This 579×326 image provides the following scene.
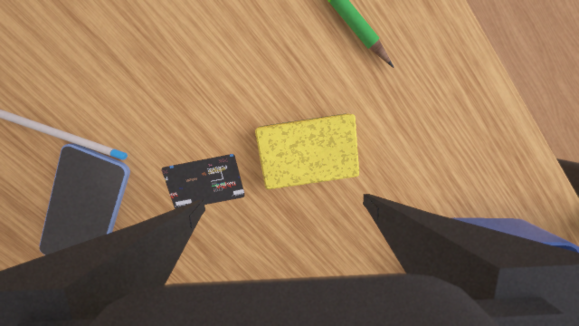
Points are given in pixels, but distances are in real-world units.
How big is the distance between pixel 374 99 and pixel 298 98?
82mm

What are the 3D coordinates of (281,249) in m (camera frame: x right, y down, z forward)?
(-0.010, 0.110, 0.293)

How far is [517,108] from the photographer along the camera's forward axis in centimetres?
25.7

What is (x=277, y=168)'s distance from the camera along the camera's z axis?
0.789 ft

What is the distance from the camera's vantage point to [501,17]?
88.2 centimetres

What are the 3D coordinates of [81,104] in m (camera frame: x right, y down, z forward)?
(-0.221, -0.062, 0.245)

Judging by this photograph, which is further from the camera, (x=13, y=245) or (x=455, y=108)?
(x=13, y=245)

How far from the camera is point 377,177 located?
0.894 feet

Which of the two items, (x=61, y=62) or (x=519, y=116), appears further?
(x=519, y=116)

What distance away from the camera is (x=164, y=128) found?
253 mm

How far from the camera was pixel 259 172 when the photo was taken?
26.8 cm

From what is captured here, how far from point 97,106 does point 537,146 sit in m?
0.50

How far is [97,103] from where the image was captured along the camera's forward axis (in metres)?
0.24

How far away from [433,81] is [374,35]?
0.279ft

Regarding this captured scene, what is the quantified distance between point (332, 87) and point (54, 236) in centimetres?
36.5

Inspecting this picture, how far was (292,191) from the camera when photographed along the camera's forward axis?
0.901ft

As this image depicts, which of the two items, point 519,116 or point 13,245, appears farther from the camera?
point 13,245
